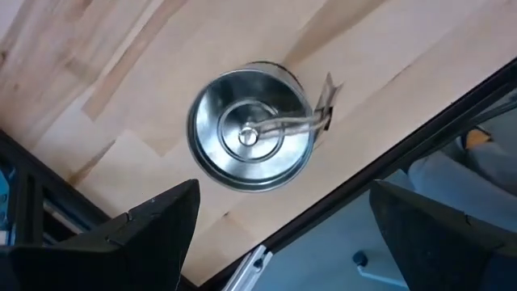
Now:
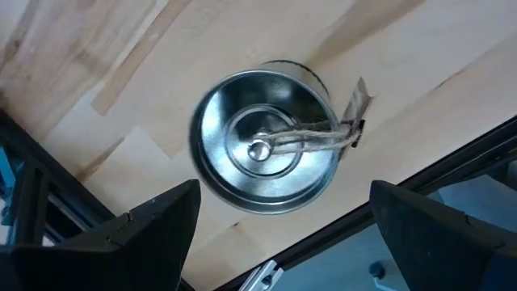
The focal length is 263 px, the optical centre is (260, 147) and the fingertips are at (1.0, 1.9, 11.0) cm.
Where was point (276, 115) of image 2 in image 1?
[260, 106]
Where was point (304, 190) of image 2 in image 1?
[287, 170]
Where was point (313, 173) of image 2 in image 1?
[293, 154]
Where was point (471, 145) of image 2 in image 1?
[424, 127]
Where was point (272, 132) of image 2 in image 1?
[258, 121]
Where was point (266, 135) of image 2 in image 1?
[253, 124]
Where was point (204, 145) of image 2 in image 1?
[199, 137]
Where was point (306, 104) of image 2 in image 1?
[285, 96]
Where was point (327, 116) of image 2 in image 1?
[302, 105]
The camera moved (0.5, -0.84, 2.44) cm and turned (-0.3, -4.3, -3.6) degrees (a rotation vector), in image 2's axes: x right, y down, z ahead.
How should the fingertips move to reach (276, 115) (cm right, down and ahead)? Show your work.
In image 1: (260, 106)
Lens distortion: small
Without the rotation = (260, 106) rotated by (0.3, 4.3, 3.6) degrees = (282, 105)
Disparity in y = 105 − 115 = -10 px
Pixels from centre = 105 − 147 = -42 px
Depth = (focal length × move down − pixels from centre × move ahead) ÷ disparity = (263 × (-0.84) − (-42) × 2.44) ÷ (-10) = (-220.92 − (-102.48)) ÷ (-10) = -118.44 ÷ (-10) = 11.8 cm
Right of the camera = (x − centre x) × depth ÷ focal length = (276 − 260) × 11.8 ÷ 263 = 0.7 cm
Down from the camera = (y − centre y) × depth ÷ focal length = (115 − 147) × 11.8 ÷ 263 = -1.4 cm
From the fingertips = (right, down, depth) − fingertips = (0.7, -1.4, 11.8) − (1.0, 1.9, 11.0) = (-0.3, -3.3, 0.8) cm
Between the fingers? no
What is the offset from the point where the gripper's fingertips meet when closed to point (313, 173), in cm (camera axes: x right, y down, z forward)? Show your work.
In image 1: (293, 154)
Lens distortion: small
Without the rotation = (293, 154) rotated by (0.3, 4.3, 3.6) degrees = (313, 155)
Disparity in y = 155 − 173 = -18 px
Pixels from centre = 155 − 147 = 8 px
Depth = (focal length × move down − pixels from centre × move ahead) ÷ disparity = (263 × (-0.84) − 8 × 2.44) ÷ (-18) = (-220.92 − 19.52) ÷ (-18) = -240.44 ÷ (-18) = 13.4 cm
Right of the camera = (x − centre x) × depth ÷ focal length = (313 − 260) × 13.4 ÷ 263 = 2.7 cm
Down from the camera = (y − centre y) × depth ÷ focal length = (173 − 147) × 13.4 ÷ 263 = 1.3 cm
From the fingertips = (right, down, depth) − fingertips = (2.7, 1.3, 13.4) − (1.0, 1.9, 11.0) = (1.7, -0.6, 2.4) cm
Between the fingers? no
